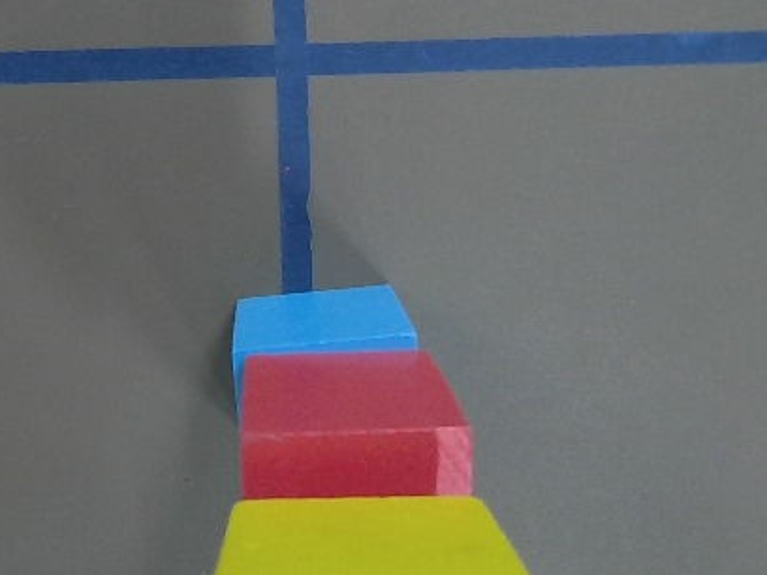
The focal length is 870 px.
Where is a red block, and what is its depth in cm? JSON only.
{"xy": [356, 423], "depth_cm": 19.1}
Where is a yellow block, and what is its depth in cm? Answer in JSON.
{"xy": [294, 553], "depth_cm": 15.2}
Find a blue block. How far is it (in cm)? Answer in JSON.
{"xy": [365, 318], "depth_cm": 25.0}
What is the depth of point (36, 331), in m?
0.279
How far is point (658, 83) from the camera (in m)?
0.277
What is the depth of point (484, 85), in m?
0.275
